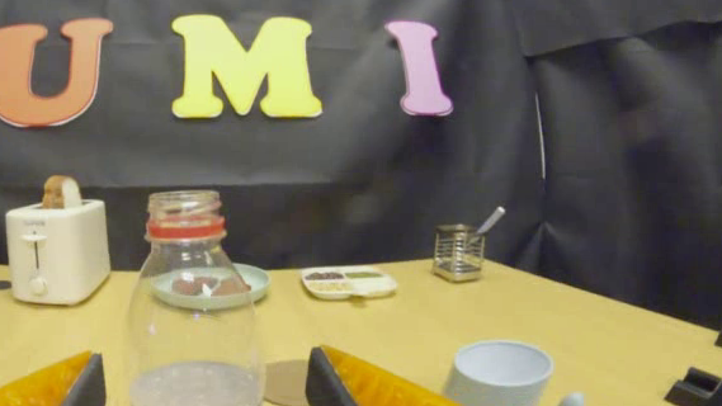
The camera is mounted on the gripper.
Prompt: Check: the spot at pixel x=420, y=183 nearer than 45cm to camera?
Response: No.

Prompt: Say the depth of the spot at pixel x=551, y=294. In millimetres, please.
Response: I'd say 643mm.

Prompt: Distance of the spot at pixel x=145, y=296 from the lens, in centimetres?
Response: Around 13.9cm.

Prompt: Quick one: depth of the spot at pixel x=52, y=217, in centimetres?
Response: Its depth is about 45.2cm.

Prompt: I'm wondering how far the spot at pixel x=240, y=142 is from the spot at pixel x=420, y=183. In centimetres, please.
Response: Estimated: 44.7cm.

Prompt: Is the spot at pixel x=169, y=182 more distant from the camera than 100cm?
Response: No.

